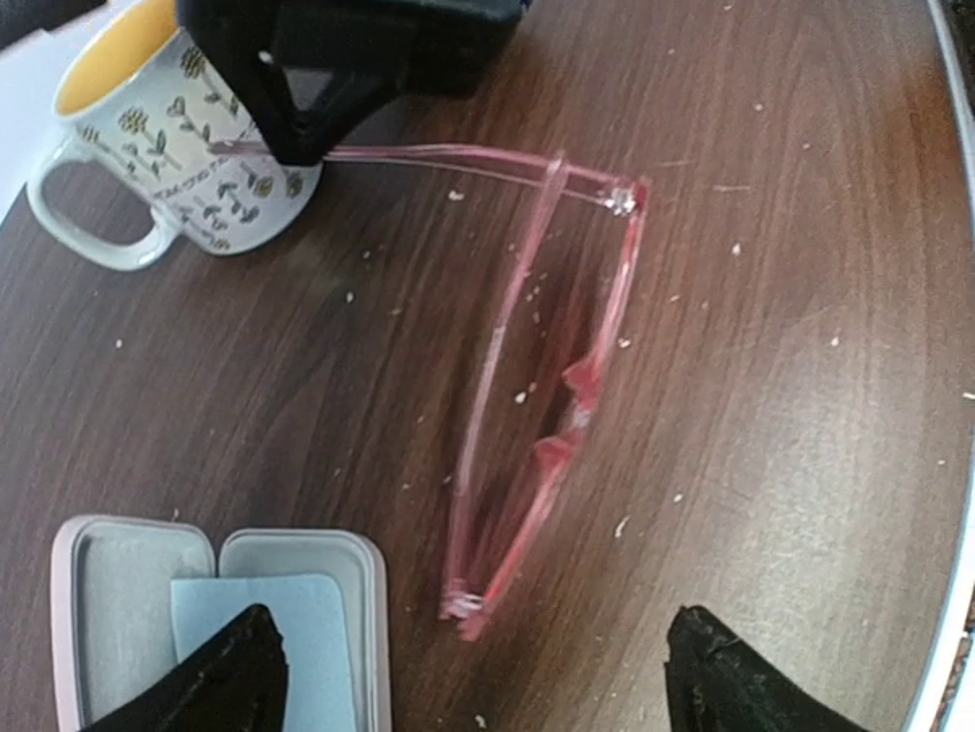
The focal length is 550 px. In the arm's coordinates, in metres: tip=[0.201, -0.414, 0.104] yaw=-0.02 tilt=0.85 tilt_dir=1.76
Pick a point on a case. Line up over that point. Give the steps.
Case: at (115, 565)
Spot straight below the gripper: (538, 612)
Error right in the picture ~ -0.134 m
Error up in the picture ~ 0.006 m
Picture right, in the arm's axes = (cos(yaw), sin(yaw)) = (cos(-0.02), sin(-0.02)) = (1.000, -0.020)
Picture up, in the arm's axes = (-sin(yaw), cos(yaw)) = (0.020, 1.000)
Move = error right * picture right + error up * picture up = -0.134 * (1.000, -0.020) + 0.006 * (0.020, 1.000) = (-0.134, 0.009) m
Goal = tip + move = (0.201, -0.414) + (-0.134, 0.009) = (0.067, -0.405) m
Length of the move = sqrt((-0.134)**2 + 0.009**2) = 0.134 m
Lined up already (within 0.02 m)? 0.134 >= 0.02, so no
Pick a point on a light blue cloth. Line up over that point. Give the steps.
Light blue cloth: at (305, 606)
Spot straight below the gripper: (538, 612)
Error right in the picture ~ -0.088 m
Error up in the picture ~ -0.002 m
Picture right, in the arm's axes = (cos(yaw), sin(yaw)) = (cos(-0.02), sin(-0.02)) = (1.000, -0.020)
Picture up, in the arm's axes = (-sin(yaw), cos(yaw)) = (0.020, 1.000)
Move = error right * picture right + error up * picture up = -0.088 * (1.000, -0.020) + (-0.002) * (0.020, 1.000) = (-0.088, 0.000) m
Goal = tip + move = (0.201, -0.414) + (-0.088, 0.000) = (0.113, -0.414) m
Length of the move = sqrt((-0.088)**2 + 0.000**2) = 0.088 m
Lined up already (within 0.02 m)? 0.088 >= 0.02, so no
